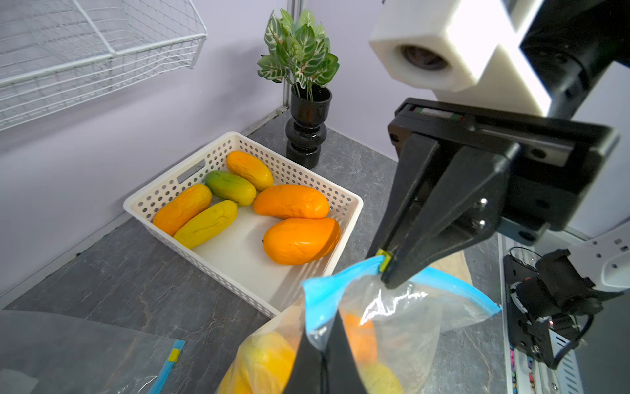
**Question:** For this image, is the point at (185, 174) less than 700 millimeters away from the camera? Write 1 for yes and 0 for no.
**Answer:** 1

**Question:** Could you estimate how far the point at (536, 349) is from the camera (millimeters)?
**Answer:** It's 384 millimeters away.

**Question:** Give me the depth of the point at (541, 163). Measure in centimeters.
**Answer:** About 10.0 centimeters from the camera.

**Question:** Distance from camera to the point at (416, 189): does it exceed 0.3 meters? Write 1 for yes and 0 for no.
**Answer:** 0

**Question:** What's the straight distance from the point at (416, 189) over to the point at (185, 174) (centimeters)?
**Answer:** They're about 44.3 centimeters apart.

